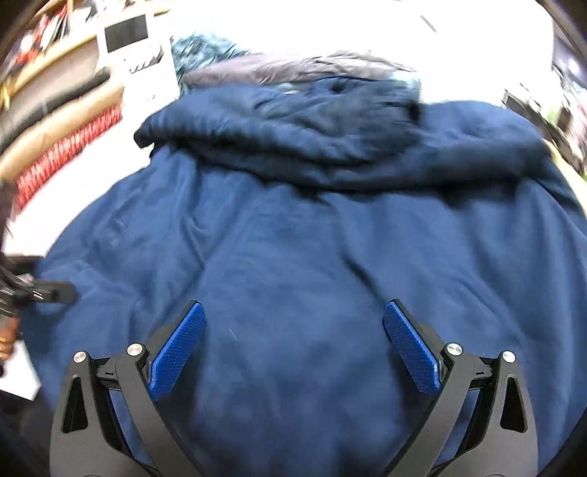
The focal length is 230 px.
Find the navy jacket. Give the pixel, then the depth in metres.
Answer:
(312, 275), 0.150 metres

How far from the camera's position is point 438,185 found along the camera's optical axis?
16.8cm

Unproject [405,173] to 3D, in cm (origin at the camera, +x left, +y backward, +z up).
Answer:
(-9.4, -17.0, 5.4)

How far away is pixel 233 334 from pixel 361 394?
0.258 ft

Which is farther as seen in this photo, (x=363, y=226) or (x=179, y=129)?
(x=179, y=129)

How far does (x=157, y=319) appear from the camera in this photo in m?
0.124

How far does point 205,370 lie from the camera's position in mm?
105

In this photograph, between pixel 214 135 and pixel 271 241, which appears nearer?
pixel 271 241

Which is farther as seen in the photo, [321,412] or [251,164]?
[251,164]

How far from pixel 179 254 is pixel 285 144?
0.440ft

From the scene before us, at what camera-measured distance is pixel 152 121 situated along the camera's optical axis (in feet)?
0.776

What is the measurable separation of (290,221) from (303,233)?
0.018 m

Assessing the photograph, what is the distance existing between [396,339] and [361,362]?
0.023m

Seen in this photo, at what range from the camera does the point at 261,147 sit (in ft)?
0.690

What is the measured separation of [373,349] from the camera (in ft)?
0.354

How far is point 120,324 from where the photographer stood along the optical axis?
0.120 m

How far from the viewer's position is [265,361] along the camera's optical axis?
11.1cm

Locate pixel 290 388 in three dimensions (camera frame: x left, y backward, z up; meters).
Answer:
(0.002, -0.100, -0.078)
